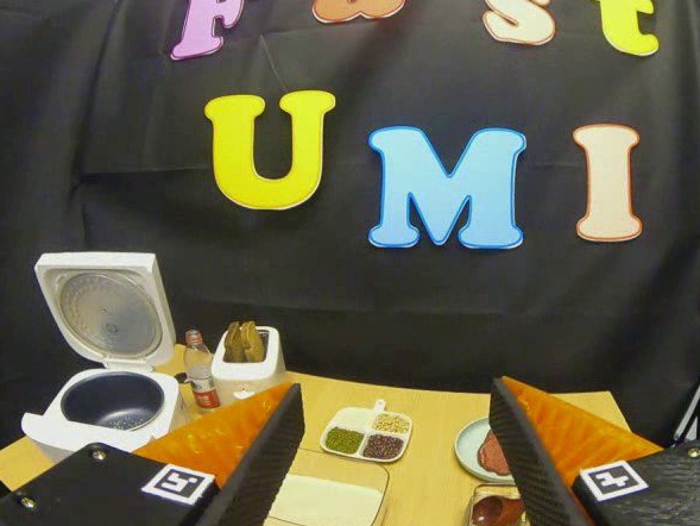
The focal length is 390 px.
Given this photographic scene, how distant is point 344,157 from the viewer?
83.0 centimetres

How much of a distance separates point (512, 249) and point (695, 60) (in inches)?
31.76

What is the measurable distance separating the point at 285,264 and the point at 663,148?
99.4 centimetres

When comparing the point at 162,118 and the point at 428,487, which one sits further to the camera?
the point at 162,118

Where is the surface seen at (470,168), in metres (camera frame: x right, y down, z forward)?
(0.263, -0.235, 0.787)

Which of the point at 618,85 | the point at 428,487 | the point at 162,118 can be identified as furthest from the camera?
the point at 162,118

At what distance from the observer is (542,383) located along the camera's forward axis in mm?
839

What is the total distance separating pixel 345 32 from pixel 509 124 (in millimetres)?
463

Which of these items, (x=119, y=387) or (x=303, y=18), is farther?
(x=303, y=18)

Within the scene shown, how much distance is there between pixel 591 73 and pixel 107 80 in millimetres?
1335

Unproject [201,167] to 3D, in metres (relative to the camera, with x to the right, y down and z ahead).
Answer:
(-0.375, -0.257, 0.868)

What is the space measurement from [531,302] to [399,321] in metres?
0.318

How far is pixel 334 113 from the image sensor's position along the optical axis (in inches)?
31.73

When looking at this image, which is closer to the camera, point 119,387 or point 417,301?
point 119,387

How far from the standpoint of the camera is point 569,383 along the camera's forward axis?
2.685 feet

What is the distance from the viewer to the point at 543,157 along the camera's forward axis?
744mm

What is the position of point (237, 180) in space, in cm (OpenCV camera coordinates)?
(-27.4, -21.7, 86.5)

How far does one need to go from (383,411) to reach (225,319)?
502 mm

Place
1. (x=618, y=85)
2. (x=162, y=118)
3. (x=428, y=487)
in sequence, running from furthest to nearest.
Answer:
(x=162, y=118)
(x=618, y=85)
(x=428, y=487)

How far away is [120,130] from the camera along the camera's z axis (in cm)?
86.7

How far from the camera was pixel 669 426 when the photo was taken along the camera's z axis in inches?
26.55

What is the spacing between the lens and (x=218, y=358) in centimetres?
67.7

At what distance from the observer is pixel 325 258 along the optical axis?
2.950ft
